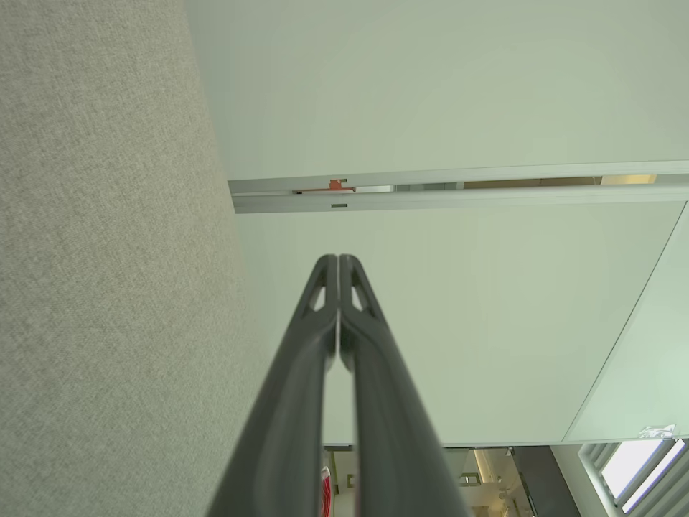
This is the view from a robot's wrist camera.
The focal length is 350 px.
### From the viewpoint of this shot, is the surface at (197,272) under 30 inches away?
yes

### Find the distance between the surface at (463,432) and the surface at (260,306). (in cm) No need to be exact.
around 82 centimetres

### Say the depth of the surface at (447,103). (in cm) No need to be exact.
around 64 centimetres

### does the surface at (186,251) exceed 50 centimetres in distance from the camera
no

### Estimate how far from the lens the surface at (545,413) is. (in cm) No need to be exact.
around 114 centimetres

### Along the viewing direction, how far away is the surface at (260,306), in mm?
around 893 millimetres

